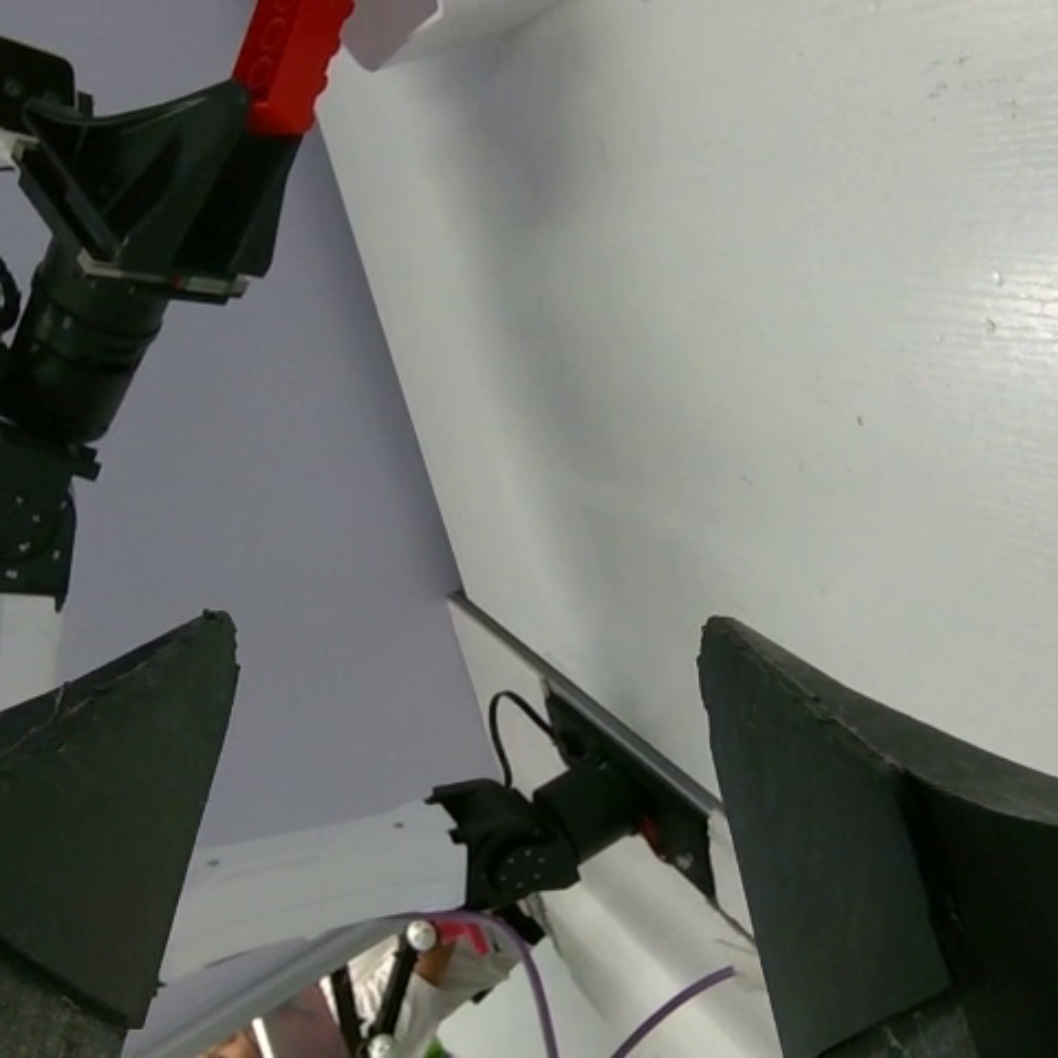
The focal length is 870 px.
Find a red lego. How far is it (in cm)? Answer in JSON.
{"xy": [292, 62], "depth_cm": 32.8}
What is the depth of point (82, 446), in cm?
42.0
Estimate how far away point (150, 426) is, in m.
0.713
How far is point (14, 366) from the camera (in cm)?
39.7
